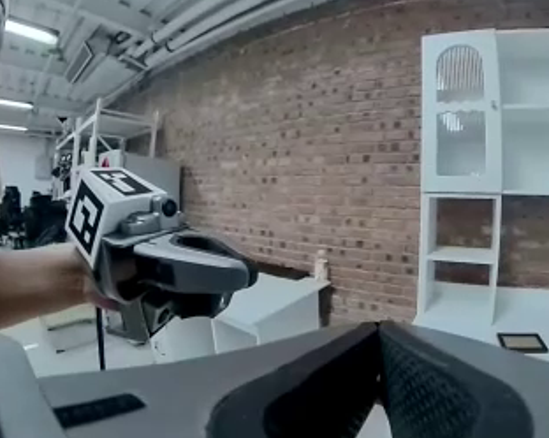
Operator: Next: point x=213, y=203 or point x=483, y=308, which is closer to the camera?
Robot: point x=483, y=308
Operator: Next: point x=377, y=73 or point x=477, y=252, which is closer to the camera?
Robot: point x=477, y=252
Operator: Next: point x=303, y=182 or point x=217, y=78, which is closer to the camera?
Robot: point x=303, y=182
